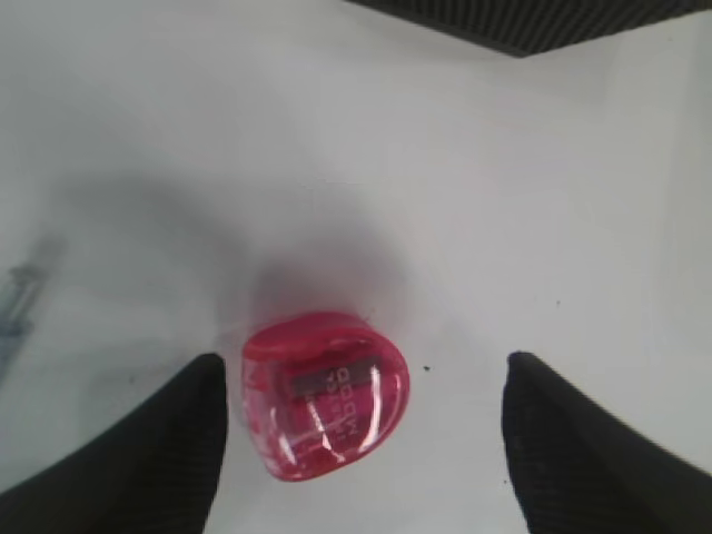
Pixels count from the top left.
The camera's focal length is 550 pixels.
fingertip-to-pink sharpener at (x=325, y=394) distance (mm): 15
